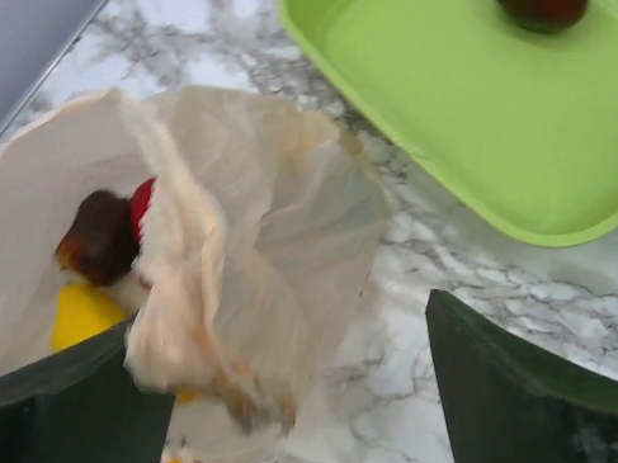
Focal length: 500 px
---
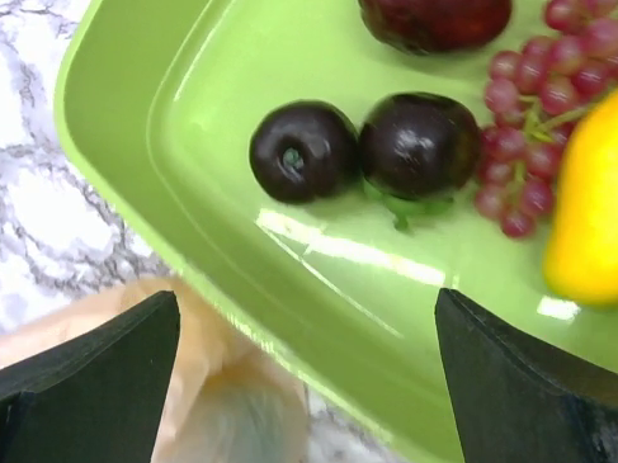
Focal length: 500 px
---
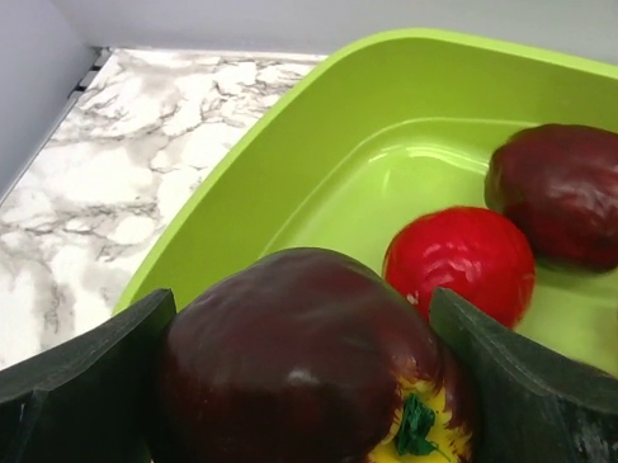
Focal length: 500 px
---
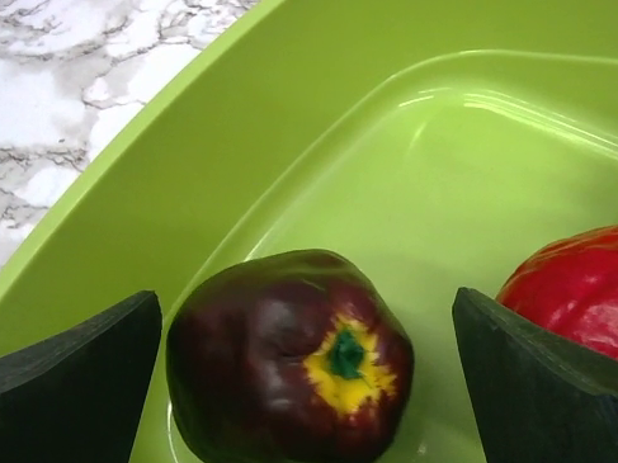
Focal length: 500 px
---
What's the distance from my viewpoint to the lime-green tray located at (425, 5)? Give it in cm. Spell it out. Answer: Twenty-one centimetres.
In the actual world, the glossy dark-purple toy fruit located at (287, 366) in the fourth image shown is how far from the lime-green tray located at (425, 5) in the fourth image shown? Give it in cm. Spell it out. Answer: Sixteen centimetres.
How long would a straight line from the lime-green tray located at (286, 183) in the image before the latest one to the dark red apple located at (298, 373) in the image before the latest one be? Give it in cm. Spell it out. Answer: Twenty-four centimetres.
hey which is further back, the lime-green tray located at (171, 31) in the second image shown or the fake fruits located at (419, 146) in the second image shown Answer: The lime-green tray.
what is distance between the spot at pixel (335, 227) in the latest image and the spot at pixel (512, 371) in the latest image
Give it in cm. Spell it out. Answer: Thirteen centimetres.
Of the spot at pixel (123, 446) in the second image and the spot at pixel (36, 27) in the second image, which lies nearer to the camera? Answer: The spot at pixel (123, 446) in the second image.
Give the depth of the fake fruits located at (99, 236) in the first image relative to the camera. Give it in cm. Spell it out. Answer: Forty-three centimetres.
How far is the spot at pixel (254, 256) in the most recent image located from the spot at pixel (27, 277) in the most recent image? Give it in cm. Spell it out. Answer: Nine centimetres.
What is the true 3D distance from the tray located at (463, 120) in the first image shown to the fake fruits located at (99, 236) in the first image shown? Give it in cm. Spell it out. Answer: Thirty-four centimetres.
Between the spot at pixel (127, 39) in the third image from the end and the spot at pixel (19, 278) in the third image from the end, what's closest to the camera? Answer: The spot at pixel (127, 39) in the third image from the end.
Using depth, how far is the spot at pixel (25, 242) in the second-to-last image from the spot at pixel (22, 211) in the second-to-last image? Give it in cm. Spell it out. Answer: Four centimetres.
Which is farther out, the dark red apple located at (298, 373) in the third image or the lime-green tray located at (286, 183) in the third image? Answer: The lime-green tray.
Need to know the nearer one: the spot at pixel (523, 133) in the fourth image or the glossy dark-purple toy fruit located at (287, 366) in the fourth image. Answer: The glossy dark-purple toy fruit located at (287, 366) in the fourth image.
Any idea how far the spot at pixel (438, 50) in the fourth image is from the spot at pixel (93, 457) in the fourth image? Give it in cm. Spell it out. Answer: Twenty-one centimetres.
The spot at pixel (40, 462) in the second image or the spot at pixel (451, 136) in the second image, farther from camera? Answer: The spot at pixel (451, 136) in the second image.
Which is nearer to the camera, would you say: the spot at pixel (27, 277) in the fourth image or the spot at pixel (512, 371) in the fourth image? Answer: The spot at pixel (512, 371) in the fourth image.
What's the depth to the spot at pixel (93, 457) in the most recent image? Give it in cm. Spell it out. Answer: Eleven centimetres.
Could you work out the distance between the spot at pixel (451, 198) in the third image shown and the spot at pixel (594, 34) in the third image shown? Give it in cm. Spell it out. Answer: Fifteen centimetres.
